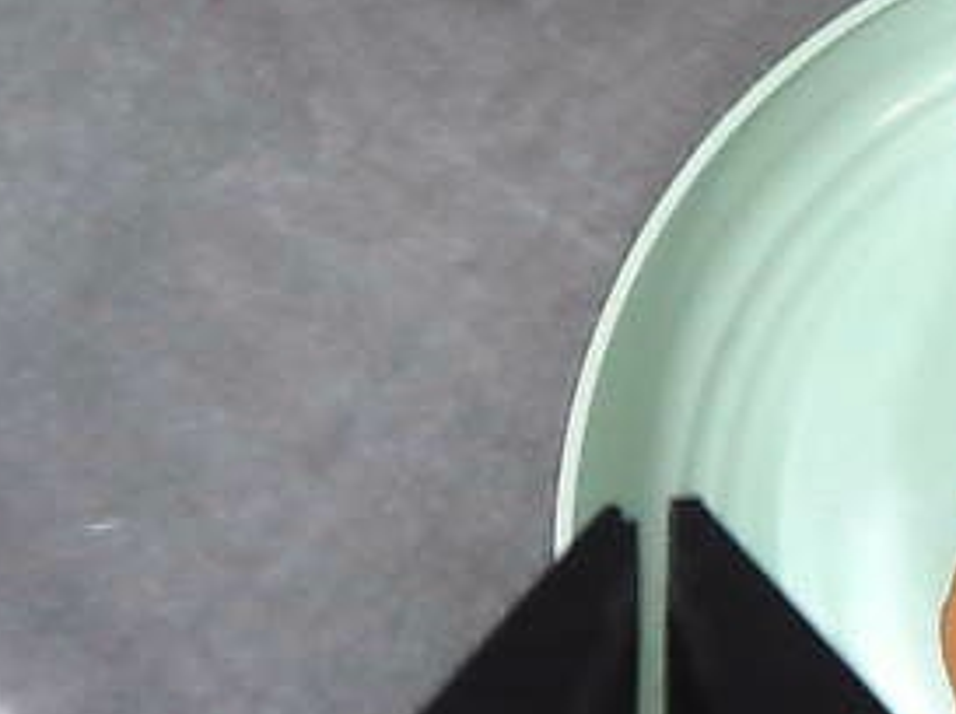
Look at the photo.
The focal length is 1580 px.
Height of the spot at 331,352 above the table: 0.00 m
